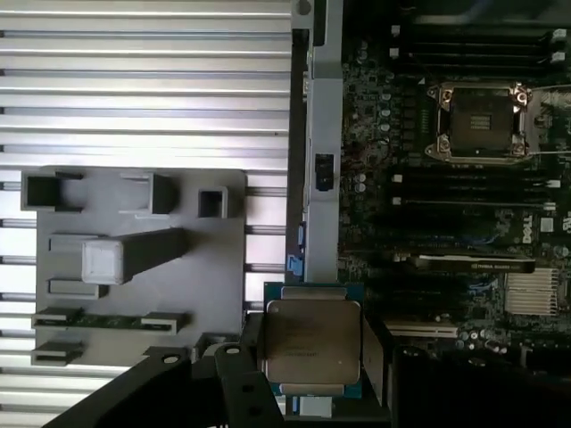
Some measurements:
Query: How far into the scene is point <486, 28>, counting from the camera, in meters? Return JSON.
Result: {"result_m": 0.329}
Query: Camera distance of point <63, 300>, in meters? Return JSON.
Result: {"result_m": 0.366}
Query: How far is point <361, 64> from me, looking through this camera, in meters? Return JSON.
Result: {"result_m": 0.335}
